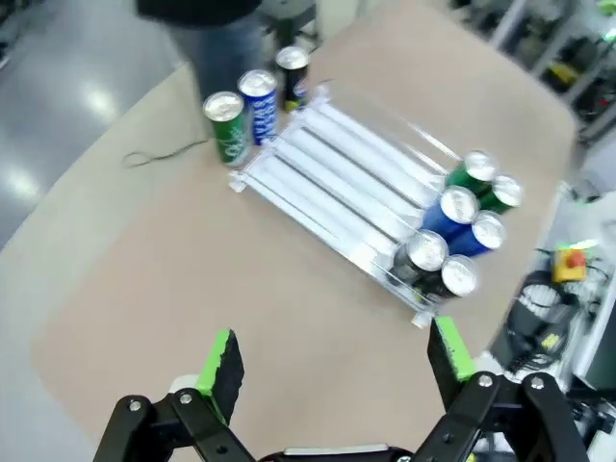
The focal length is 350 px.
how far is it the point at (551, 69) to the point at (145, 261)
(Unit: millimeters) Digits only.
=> 2510
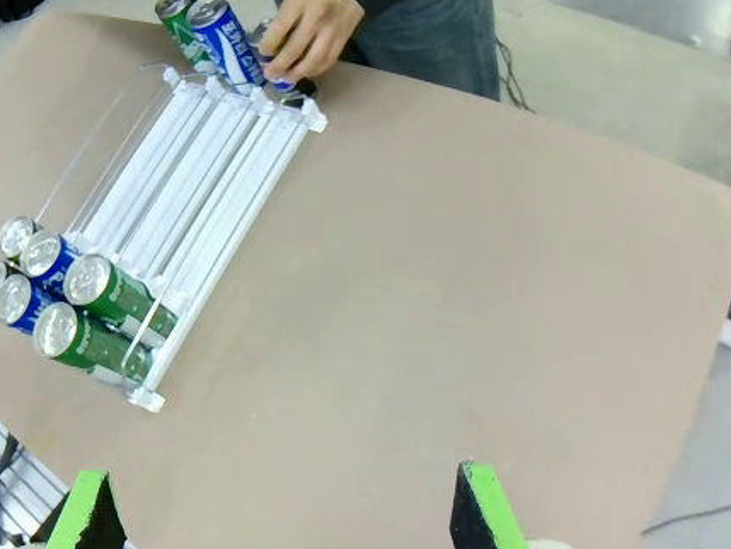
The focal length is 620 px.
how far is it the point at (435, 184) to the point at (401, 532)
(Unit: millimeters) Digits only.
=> 342
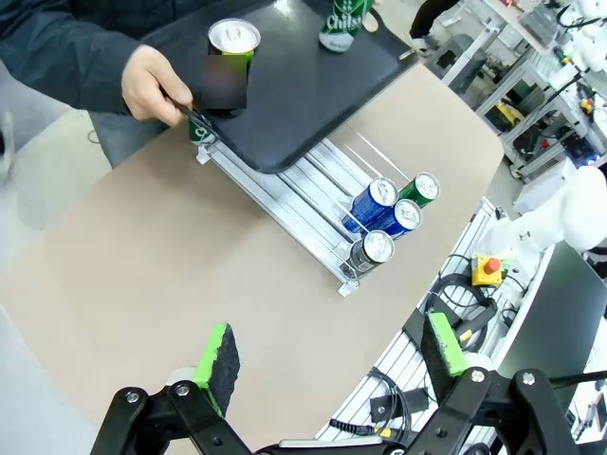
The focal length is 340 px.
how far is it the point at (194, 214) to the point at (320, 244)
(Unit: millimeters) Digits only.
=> 231
